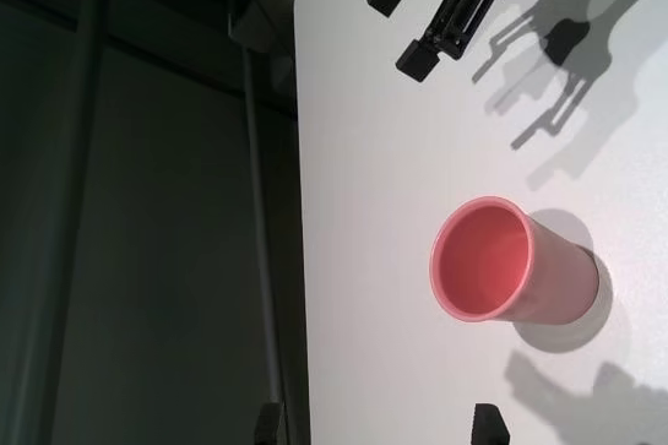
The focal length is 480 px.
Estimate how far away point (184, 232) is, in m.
1.074
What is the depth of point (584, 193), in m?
0.301
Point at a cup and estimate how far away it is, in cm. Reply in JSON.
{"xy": [498, 266], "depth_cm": 30.0}
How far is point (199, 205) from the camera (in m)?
1.136
